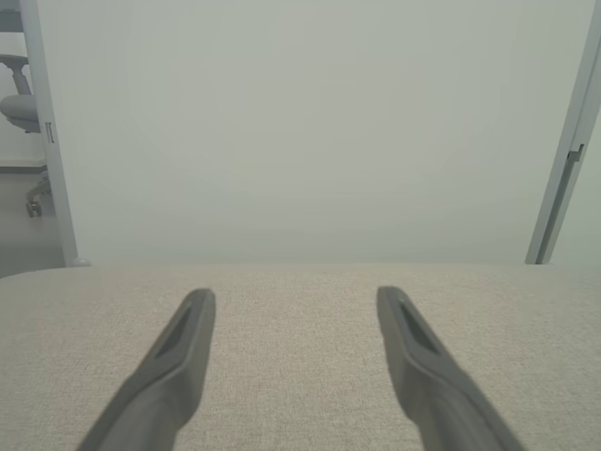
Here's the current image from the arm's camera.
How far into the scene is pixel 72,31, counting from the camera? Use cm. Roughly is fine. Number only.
70
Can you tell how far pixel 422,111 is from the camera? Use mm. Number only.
796
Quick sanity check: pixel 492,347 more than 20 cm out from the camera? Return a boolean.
true
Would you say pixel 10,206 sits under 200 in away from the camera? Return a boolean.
true
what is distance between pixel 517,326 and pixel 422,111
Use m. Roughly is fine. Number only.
0.52
